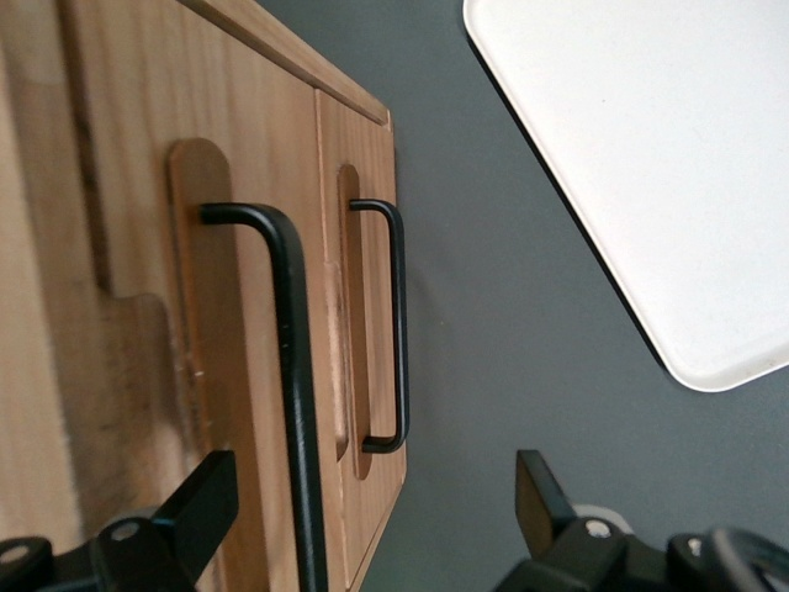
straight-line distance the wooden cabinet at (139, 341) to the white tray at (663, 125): 384 millimetres.
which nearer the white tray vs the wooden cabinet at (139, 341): The wooden cabinet.
